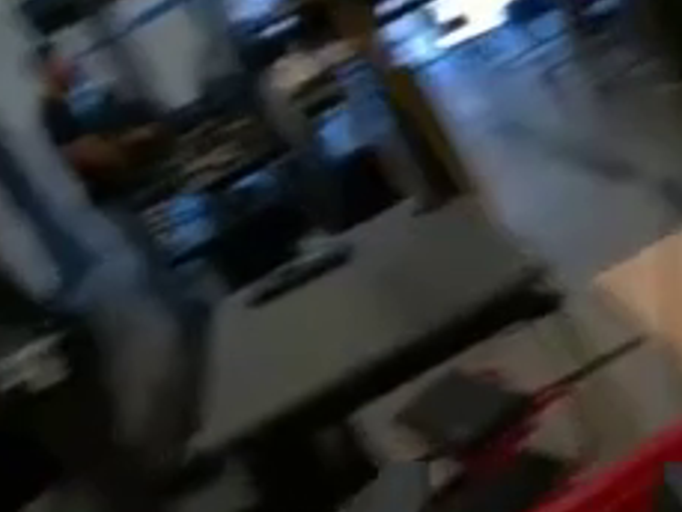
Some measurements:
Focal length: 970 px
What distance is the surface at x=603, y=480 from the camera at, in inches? ~20.6 inches.
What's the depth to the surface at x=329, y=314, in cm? ~137.4 centimetres.
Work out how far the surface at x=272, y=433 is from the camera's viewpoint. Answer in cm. ~117.3 centimetres.
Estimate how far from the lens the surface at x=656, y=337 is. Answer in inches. ~41.5 inches.
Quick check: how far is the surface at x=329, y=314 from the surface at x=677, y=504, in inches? ~50.6 inches.
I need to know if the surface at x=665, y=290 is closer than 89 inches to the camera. Yep.
